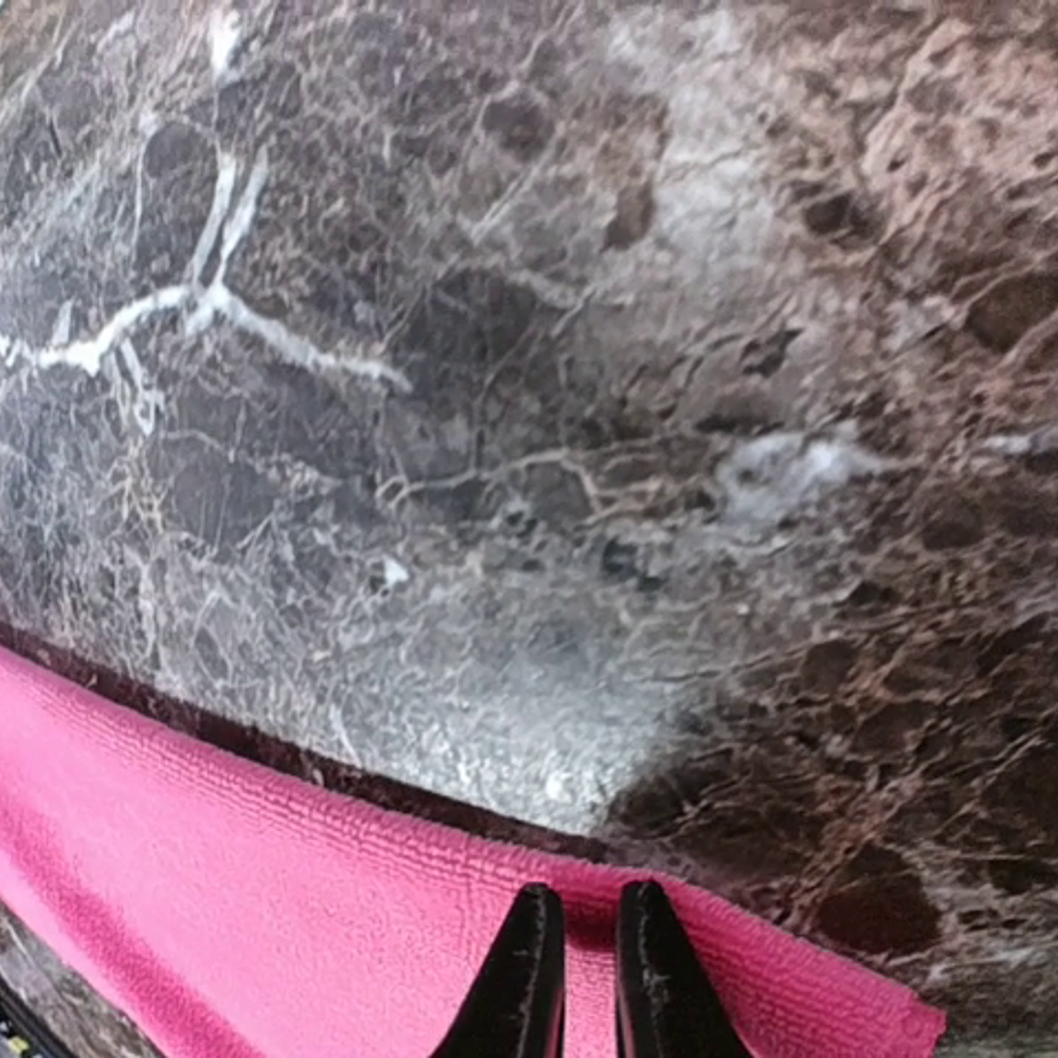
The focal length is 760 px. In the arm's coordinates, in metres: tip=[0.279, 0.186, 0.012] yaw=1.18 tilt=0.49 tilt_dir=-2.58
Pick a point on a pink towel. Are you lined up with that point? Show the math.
Pink towel: at (263, 913)
Where the gripper would land: (593, 909)
Gap right in the image ≈ -0.075 m
Gap up in the image ≈ -0.032 m
Image right, in the arm's axes = (cos(yaw), sin(yaw)) = (cos(1.18), sin(1.18)) = (0.381, 0.925)
Image up, in the arm's axes = (-sin(yaw), cos(yaw)) = (-0.925, 0.381)
Move = gap right × image right + gap up × image up = -0.075 × (0.381, 0.925) + (-0.032) × (-0.925, 0.381) = (0.001, -0.082) m
Target = tip + move = (0.279, 0.186) + (0.001, -0.082) = (0.280, 0.104) m
Distance to move = √(0.001² + (-0.082)²) = 0.082 m
Lined up (within 0.02 m)? 0.082 ≥ 0.02, so no
